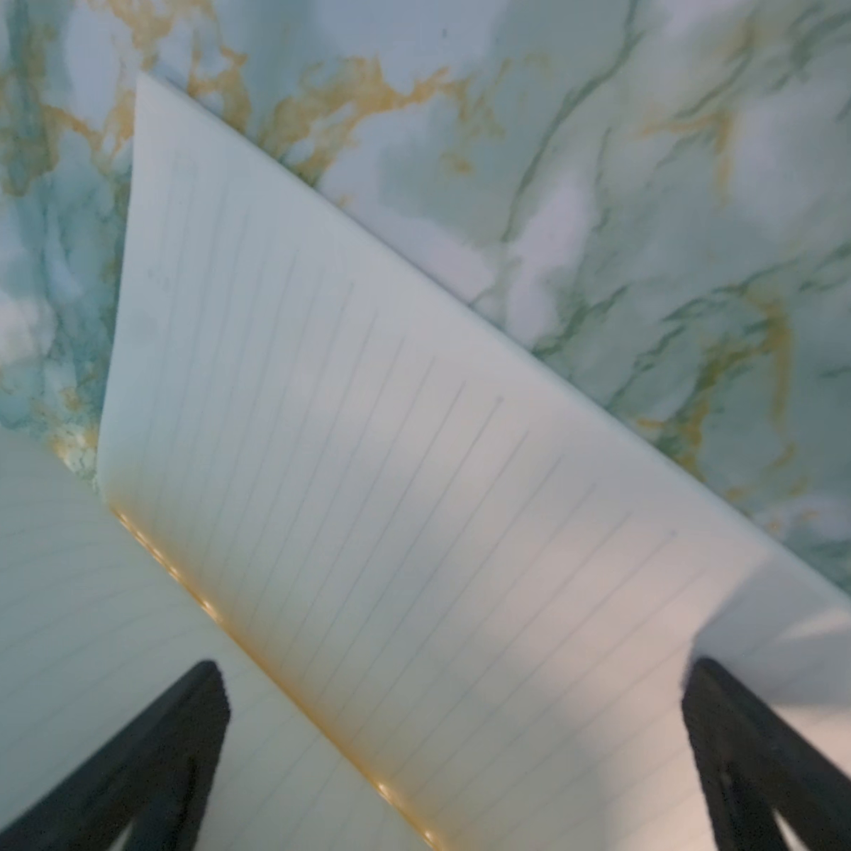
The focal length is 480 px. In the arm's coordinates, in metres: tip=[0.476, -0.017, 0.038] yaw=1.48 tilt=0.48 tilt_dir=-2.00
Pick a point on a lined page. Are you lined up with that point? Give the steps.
Lined page: pixel (479, 577)
Going straight down, the gripper lands at: (485, 605)
Gap right in the image ≈ -0.002 m
Gap up in the image ≈ 0.008 m
Image right, in the arm's axes = (cos(yaw), sin(yaw)) = (cos(1.48), sin(1.48)) = (0.091, 0.996)
Image up, in the arm's axes = (-sin(yaw), cos(yaw)) = (-0.996, 0.091)
Move = gap right × image right + gap up × image up = -0.002 × (0.091, 0.996) + 0.008 × (-0.996, 0.091) = (-0.008, -0.001) m
New position = tip + move = (0.476, -0.017) + (-0.008, -0.001) = (0.468, -0.018) m
Distance to move = √((-0.008)² + (-0.001)²) = 0.008 m
Lined up (within 0.02 m)? 0.008 < 0.02, so yes
